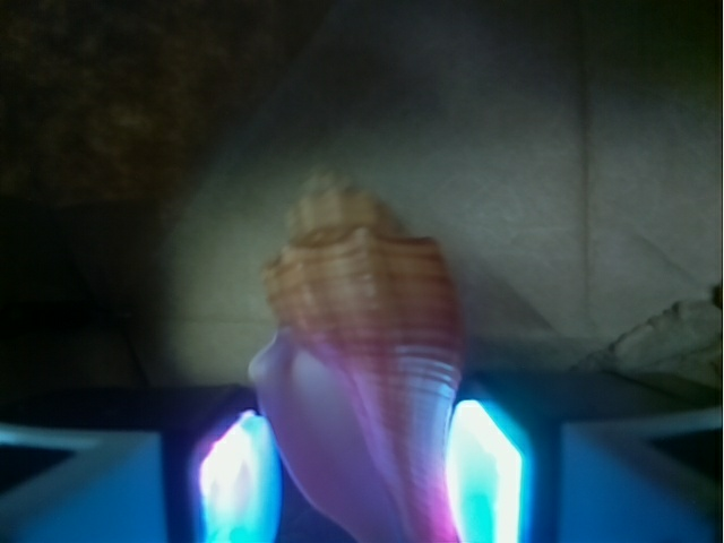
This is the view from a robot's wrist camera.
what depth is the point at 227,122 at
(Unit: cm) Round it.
~7 cm
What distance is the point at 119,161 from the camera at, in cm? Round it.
~8 cm
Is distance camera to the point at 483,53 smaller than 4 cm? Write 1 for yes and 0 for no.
0
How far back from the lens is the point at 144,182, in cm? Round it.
~8 cm
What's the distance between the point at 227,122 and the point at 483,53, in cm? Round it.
~5 cm
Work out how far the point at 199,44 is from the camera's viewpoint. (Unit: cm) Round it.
~7 cm
